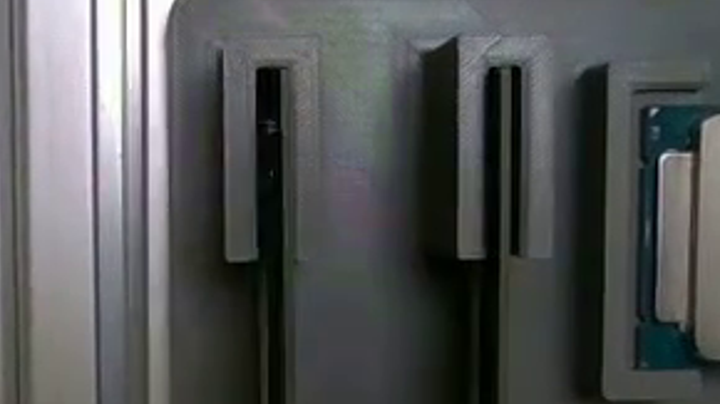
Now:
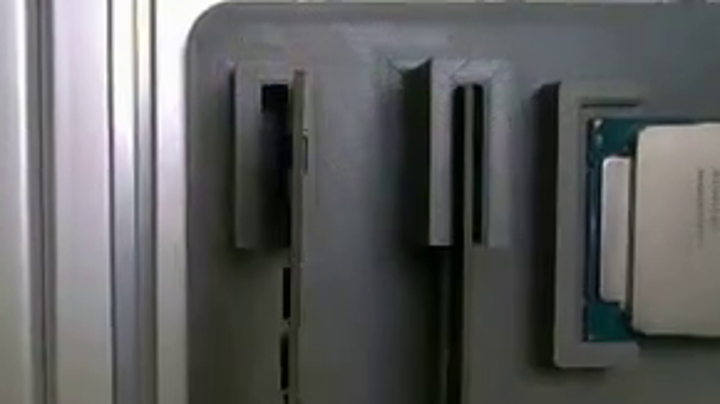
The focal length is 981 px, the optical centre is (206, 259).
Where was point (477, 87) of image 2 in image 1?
[515, 69]
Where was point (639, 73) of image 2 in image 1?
[704, 53]
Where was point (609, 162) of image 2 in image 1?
[667, 157]
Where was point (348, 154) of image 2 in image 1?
[365, 147]
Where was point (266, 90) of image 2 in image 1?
[261, 74]
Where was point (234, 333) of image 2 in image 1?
[231, 352]
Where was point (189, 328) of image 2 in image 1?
[180, 346]
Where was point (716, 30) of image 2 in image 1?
out of view
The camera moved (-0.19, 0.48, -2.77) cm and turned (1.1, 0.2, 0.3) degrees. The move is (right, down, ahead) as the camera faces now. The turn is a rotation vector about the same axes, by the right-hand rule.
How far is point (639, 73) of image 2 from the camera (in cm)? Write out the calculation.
Same point in image 1: (704, 53)
Lens distortion: small
With the camera's turn undone = (704, 53) rotated by (-1.1, -0.2, -0.3) degrees = (697, 70)
Shift in x = 697 - 639 = 58 px
Pixels from centre = 697 - 206 = 491 px
Depth = (focal length · move right - pixels from centre · move ahead) / shift = (981 · (-0.19) - 491 · (-2.77)) / 58 = (-186.39 - (-1360.07)) / 58 = 1173.68 / 58 = 20.2 cm
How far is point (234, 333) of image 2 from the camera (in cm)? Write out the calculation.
Same point in image 1: (231, 352)
Lens distortion: small
With the camera's turn undone = (231, 352) rotated by (-1.1, -0.2, -0.3) degrees = (228, 371)
Shift in y = 371 - 333 = 38 px
Pixels from centre = 371 - 259 = 112 px
Depth = (focal length · move down - pixels from centre · move ahead) / shift = (981 · 0.48 - 112 · (-2.77)) / 38 = (470.88 - (-310.24)) / 38 = 781.12 / 38 = 20.6 cm
